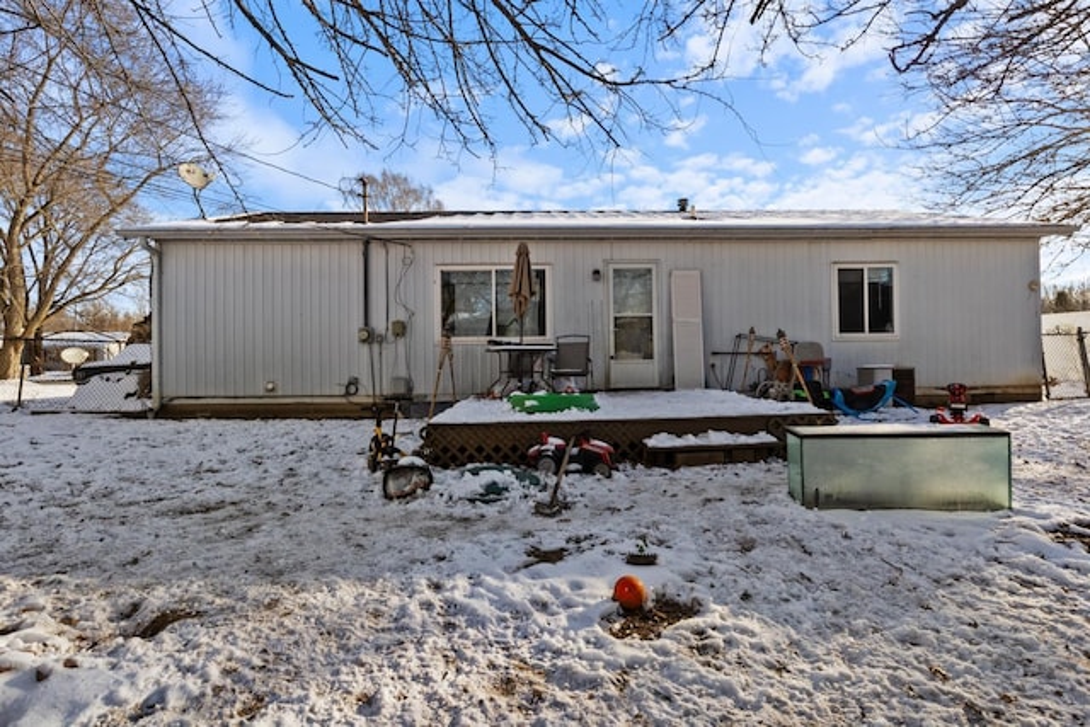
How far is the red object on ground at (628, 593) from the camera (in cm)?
223.6
